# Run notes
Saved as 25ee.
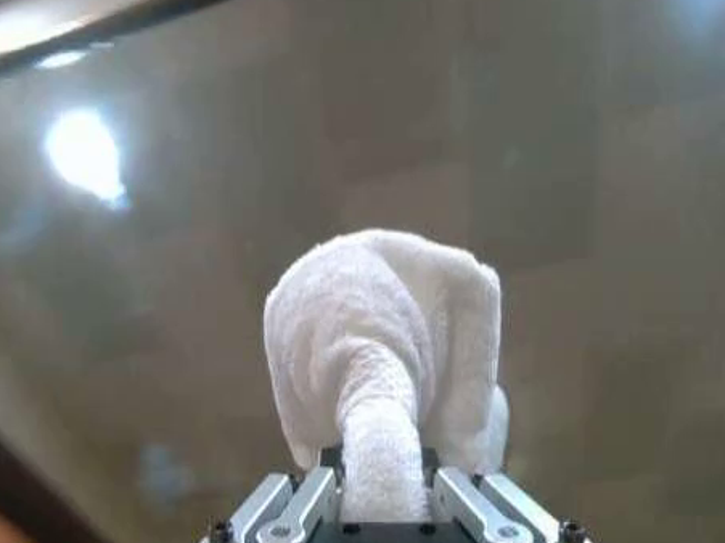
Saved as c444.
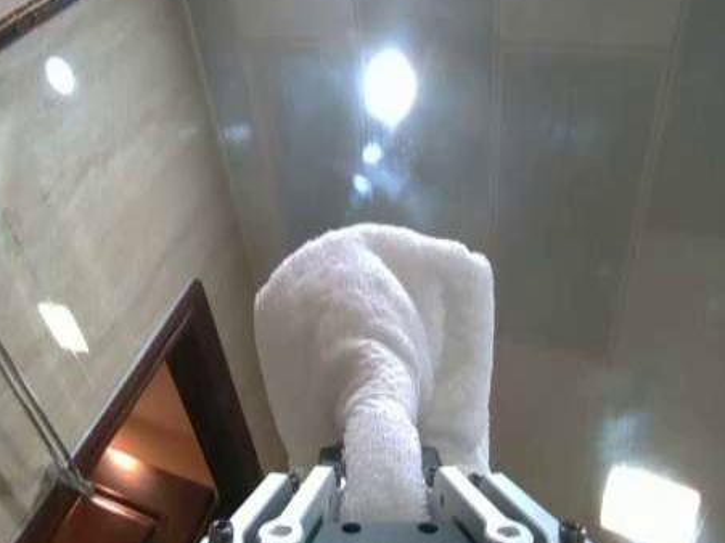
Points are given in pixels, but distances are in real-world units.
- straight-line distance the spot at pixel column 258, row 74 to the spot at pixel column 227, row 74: 0.09 meters
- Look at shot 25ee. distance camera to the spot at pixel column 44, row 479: 1.49 meters
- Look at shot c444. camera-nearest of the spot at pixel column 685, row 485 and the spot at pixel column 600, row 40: the spot at pixel column 600, row 40
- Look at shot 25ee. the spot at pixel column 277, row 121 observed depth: 1.11 meters
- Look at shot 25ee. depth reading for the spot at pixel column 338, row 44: 1.03 meters
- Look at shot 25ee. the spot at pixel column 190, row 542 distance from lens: 1.91 meters
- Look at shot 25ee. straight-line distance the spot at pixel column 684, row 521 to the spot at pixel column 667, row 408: 0.60 meters
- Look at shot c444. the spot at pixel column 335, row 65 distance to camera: 1.16 meters
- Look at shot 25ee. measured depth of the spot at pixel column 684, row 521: 1.97 meters
